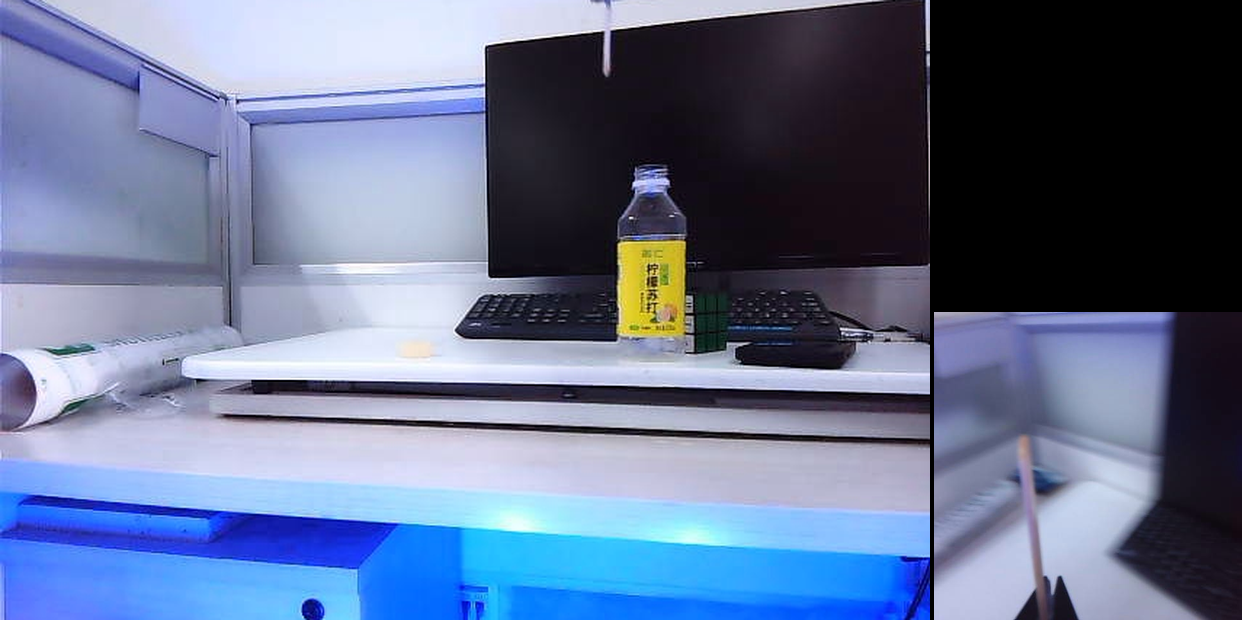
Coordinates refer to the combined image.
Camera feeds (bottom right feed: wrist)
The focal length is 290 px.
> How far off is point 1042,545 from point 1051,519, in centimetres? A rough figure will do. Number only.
7
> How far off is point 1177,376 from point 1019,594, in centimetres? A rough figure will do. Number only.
41
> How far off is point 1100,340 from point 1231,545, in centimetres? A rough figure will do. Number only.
44
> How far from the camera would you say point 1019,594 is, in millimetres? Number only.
467
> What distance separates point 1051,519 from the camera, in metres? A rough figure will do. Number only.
0.62
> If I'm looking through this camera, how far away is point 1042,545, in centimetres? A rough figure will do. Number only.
55
